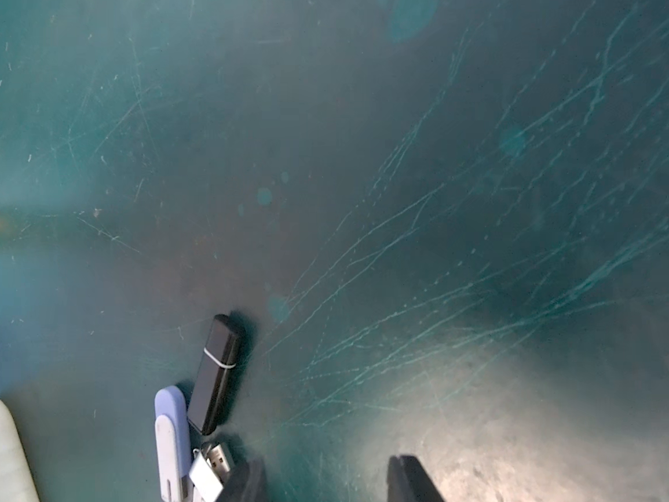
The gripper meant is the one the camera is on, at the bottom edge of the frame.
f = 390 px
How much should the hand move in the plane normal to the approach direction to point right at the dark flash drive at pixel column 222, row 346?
45 mm to the left and 25 mm down
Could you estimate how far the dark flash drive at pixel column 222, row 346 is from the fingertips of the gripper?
99 mm
